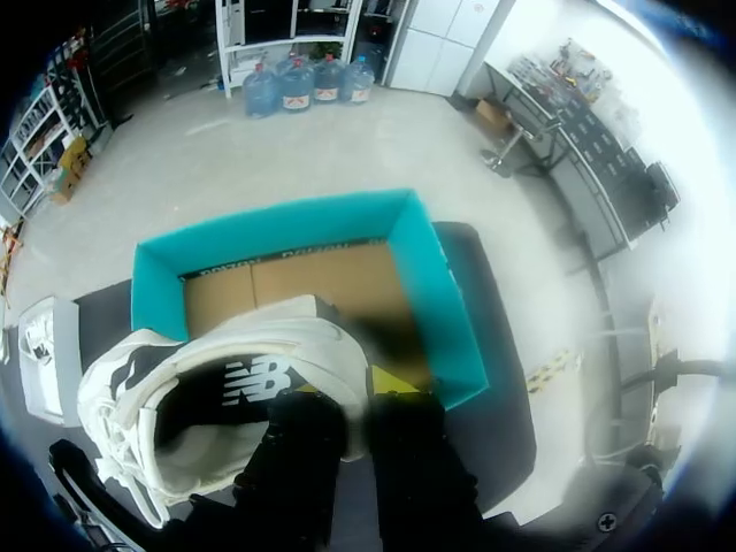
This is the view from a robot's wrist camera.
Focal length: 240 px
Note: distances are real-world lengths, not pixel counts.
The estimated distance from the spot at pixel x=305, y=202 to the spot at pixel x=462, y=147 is 2.18 meters.
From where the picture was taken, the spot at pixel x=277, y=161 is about 1.46 meters away.
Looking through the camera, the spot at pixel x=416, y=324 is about 0.40 meters away.
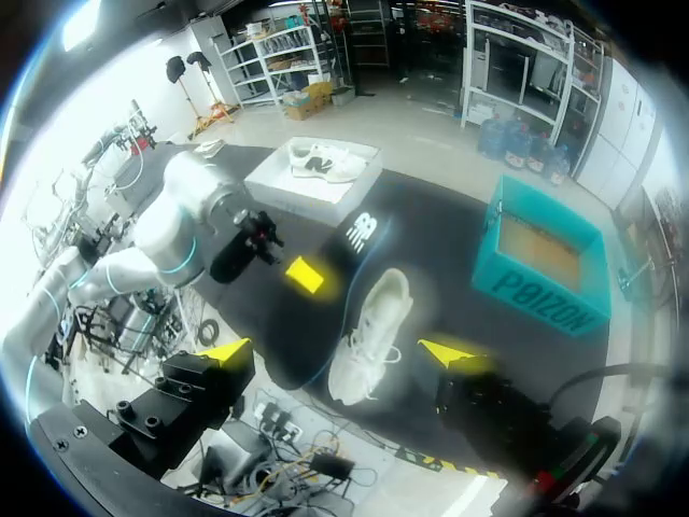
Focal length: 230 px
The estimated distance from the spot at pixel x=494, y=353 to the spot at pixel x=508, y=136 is 2.24 meters.
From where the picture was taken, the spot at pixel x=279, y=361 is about 0.24 meters away.
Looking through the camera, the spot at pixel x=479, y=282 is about 0.46 meters away.
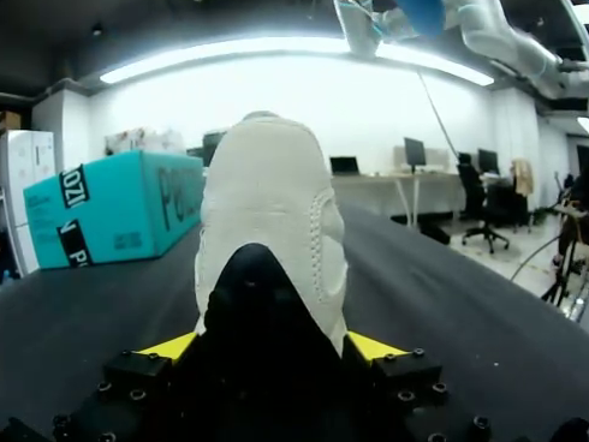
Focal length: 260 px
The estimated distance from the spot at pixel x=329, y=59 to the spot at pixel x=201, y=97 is 1.80 meters.
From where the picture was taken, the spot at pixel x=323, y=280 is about 0.09 meters away.
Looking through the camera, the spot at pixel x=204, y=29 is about 2.26 meters away.
